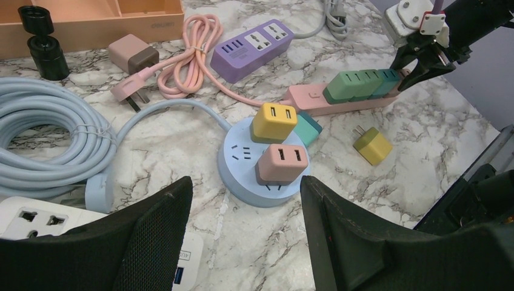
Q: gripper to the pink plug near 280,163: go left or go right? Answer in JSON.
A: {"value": "right"}
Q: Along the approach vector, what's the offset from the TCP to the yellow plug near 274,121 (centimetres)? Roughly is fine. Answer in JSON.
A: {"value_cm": 12}
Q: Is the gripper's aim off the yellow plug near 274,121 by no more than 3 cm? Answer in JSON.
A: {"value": false}
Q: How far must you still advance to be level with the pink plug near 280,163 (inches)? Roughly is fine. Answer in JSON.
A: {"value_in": 3}
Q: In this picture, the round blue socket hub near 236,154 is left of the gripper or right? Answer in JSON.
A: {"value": "left"}
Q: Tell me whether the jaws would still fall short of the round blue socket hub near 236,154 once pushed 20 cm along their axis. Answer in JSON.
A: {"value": false}
